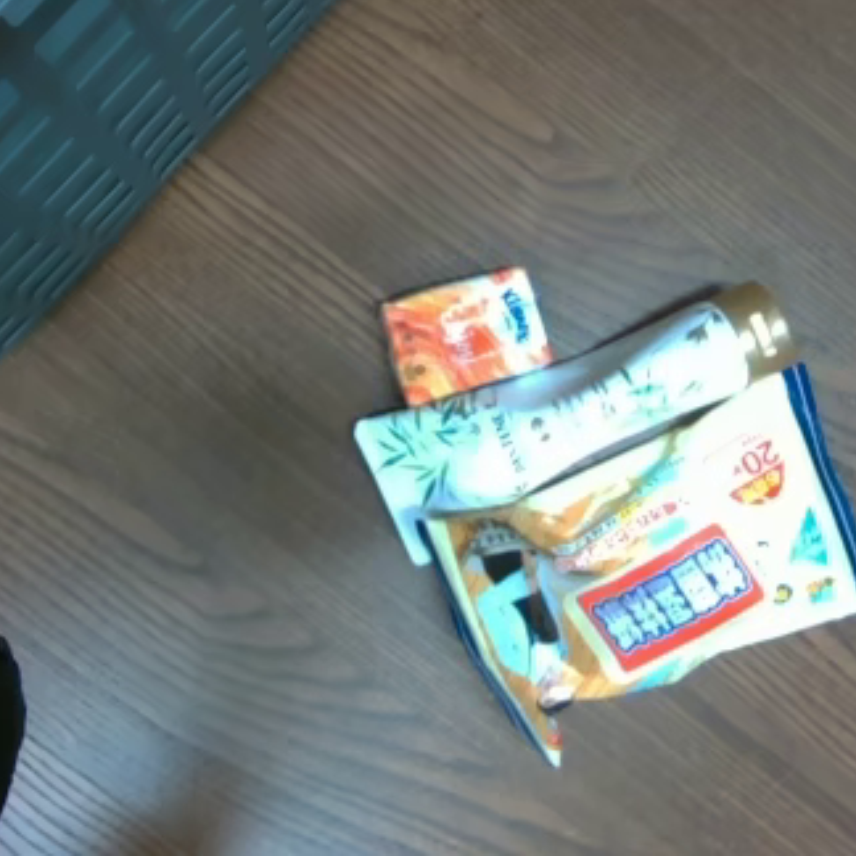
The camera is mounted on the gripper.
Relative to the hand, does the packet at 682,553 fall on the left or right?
Right
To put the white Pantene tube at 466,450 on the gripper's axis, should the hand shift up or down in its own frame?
Down
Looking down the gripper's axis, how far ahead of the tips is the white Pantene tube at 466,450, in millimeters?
284 millimeters
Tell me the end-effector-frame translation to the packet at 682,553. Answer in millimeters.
108 millimeters right; 186 millimeters down; 268 millimeters forward
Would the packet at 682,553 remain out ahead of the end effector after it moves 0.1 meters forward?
Yes
